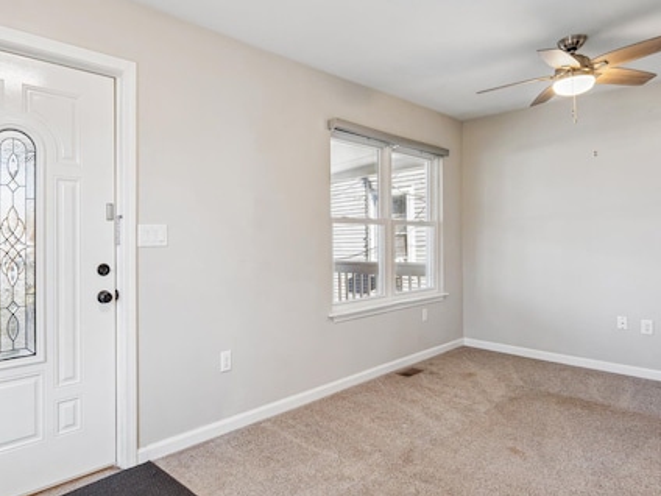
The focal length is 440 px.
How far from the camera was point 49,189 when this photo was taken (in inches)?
77.7

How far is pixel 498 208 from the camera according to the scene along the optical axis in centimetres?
479

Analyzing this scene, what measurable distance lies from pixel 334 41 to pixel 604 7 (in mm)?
1465

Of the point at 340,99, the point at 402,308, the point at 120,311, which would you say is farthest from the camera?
the point at 402,308

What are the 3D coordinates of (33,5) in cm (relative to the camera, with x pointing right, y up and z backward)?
(-134, 109, -193)

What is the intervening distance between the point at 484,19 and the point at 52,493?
3.38 meters

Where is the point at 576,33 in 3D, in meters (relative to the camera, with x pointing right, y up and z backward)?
(1.46, 1.29, -2.92)

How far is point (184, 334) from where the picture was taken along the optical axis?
2.46 m

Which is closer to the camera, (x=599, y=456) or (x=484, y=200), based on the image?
(x=599, y=456)

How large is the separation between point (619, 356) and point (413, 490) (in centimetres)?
291

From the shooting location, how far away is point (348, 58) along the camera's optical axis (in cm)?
317

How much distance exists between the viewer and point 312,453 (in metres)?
2.45

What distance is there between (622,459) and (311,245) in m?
2.21

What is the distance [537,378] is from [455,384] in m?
0.75

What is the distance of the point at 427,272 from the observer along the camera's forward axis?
4.75m

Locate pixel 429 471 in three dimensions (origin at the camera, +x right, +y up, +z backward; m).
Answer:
(0.50, -1.15, -2.29)

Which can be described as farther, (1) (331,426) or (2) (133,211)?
(1) (331,426)

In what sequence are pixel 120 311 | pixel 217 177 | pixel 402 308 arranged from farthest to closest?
pixel 402 308 → pixel 217 177 → pixel 120 311

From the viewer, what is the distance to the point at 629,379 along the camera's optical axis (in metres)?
3.92

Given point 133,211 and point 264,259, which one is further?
point 264,259

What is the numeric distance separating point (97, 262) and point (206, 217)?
0.67 metres

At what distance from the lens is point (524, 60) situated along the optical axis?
131 inches

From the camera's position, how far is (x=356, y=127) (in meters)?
3.59
